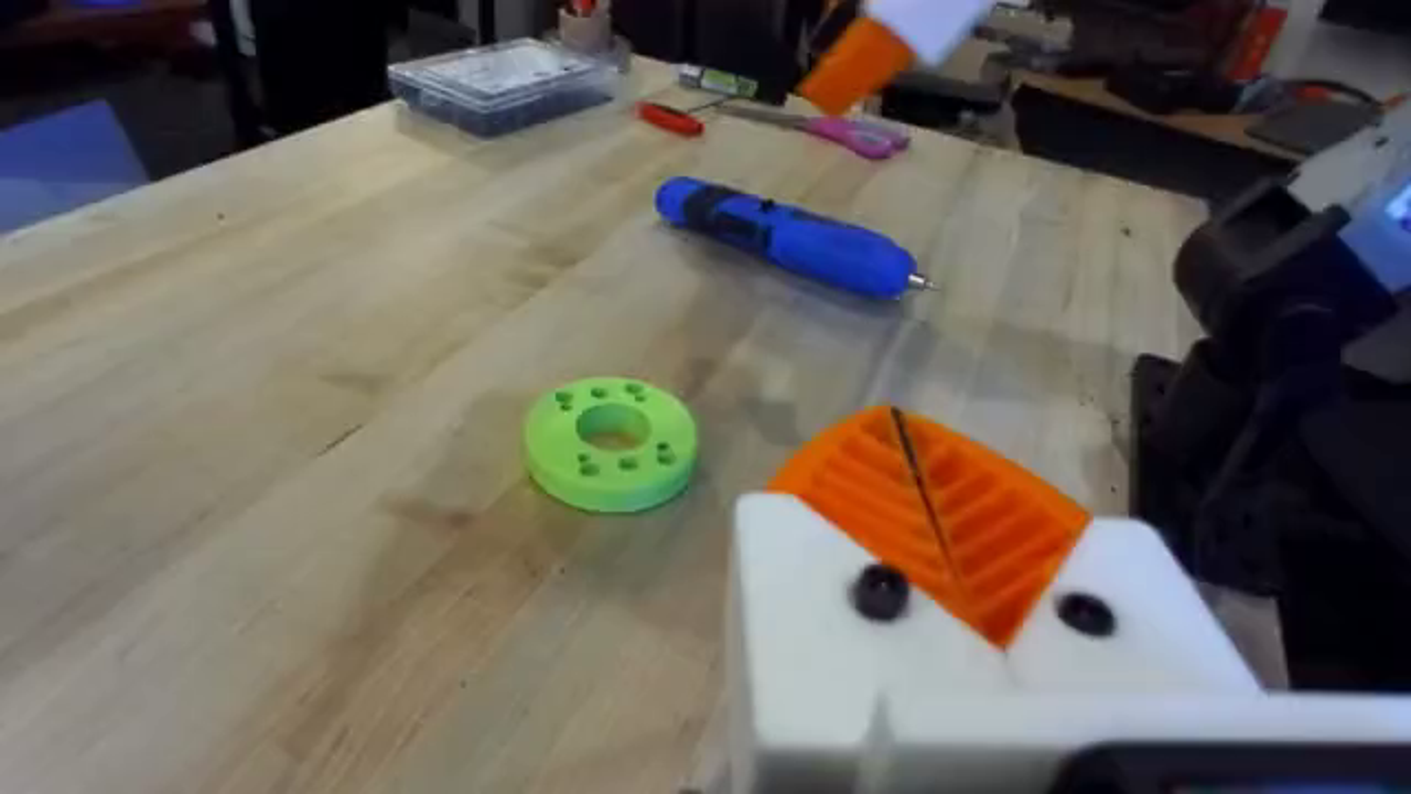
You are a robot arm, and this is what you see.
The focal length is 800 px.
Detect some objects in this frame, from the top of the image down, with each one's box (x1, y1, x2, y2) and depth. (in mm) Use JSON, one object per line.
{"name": "clear plastic box", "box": [388, 37, 620, 137], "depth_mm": 755}
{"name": "pink scissors", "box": [719, 106, 911, 159], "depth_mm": 836}
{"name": "blue electric screwdriver", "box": [655, 176, 935, 298], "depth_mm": 562}
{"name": "green plastic ring", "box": [525, 377, 697, 514], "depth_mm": 422}

